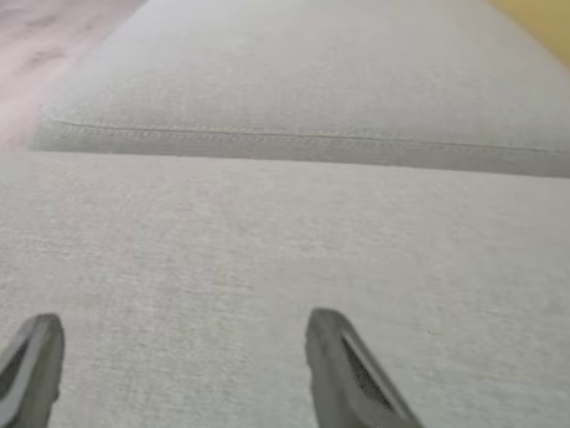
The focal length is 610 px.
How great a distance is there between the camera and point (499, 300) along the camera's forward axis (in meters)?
0.25

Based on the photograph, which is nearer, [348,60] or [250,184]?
[250,184]

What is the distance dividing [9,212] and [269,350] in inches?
6.08

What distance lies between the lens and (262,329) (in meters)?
0.22

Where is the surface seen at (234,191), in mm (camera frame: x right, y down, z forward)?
(-27, -12, 325)

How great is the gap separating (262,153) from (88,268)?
308 mm

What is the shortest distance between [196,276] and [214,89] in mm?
348

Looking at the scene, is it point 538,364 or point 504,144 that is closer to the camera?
point 538,364

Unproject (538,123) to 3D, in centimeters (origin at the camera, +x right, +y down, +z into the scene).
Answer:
(20.4, -7.2, 55.3)

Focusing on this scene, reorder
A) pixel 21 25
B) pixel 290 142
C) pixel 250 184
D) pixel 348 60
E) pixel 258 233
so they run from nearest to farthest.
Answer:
1. pixel 258 233
2. pixel 250 184
3. pixel 290 142
4. pixel 348 60
5. pixel 21 25

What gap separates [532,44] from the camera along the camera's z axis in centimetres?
75.9

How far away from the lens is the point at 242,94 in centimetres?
55.7

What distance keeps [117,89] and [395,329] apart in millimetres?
420

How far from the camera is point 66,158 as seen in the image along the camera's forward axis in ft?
1.21

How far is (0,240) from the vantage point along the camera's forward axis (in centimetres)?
25.4

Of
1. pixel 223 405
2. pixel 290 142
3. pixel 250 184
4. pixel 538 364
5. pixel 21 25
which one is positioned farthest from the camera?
pixel 21 25

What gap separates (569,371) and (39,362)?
186 millimetres

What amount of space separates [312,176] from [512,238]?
0.368ft

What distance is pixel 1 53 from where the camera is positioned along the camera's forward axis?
75.84 inches

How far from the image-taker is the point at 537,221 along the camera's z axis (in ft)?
1.05

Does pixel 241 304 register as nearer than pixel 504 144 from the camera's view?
Yes

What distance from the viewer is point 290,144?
530mm

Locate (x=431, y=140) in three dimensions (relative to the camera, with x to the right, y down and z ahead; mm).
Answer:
(115, -57, 530)
